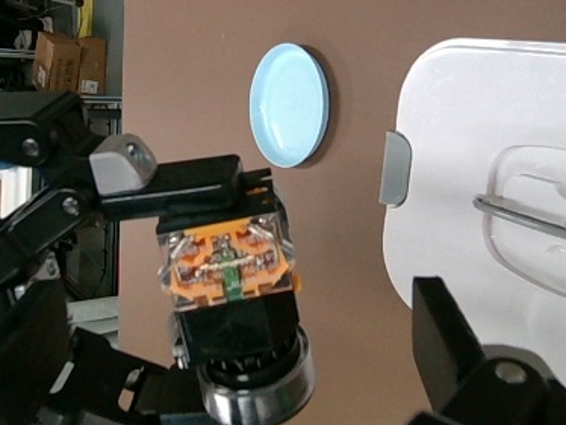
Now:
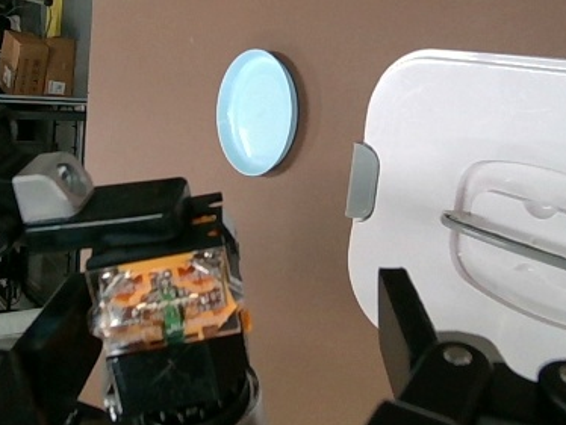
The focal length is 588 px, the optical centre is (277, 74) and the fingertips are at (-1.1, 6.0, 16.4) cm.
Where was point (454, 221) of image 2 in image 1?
[487, 204]
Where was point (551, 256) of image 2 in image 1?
out of view
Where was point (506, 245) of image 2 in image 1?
[538, 227]
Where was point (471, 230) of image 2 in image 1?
[503, 213]
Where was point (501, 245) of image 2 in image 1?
[534, 227]
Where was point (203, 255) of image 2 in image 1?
[258, 220]
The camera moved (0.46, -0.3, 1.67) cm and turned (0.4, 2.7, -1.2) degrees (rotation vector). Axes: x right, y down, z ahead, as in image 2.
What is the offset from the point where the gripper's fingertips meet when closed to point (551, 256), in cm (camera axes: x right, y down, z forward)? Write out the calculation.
Match in image 1: out of view, so can't triangulate
Depth by eye ≈ 33.5 cm
Right of the camera ≈ 15.8 cm
Down from the camera ≈ 10.5 cm
Offset = (right, down, depth) - fingertips = (15.8, 10.5, 33.5) - (-1.1, 6.0, 16.4) = (16.9, 4.5, 17.1) cm
Between the fingers? no
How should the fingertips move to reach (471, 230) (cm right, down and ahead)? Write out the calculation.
Match in image 1: (503, 213)
Lens distortion: small
With the camera's turn undone = (503, 213) rotated by (-0.4, -2.7, 1.2) degrees = (469, 219)
Parallax in y = 219 - 230 = -11 px
Pixels from centre = 219 - 74 = 145 px
Depth = (focal length · move down - pixels from centre · move ahead) / parallax = (588 · (-0.3) - 145 · 1.67) / (-11) = (-176.4 - 242.15) / (-11) = -418.55 / (-11) = 38.1 cm
Right of the camera = (x - centre x) · depth / focal length = (471 - 277) · 38.1 / 588 = 12.6 cm
Down from the camera = (y - centre y) · depth / focal length = (230 - 74) · 38.1 / 588 = 10.1 cm
Offset = (right, down, depth) - fingertips = (12.6, 10.1, 38.1) - (-1.1, 6.0, 16.4) = (13.7, 4.1, 21.7) cm
Between the fingers? no
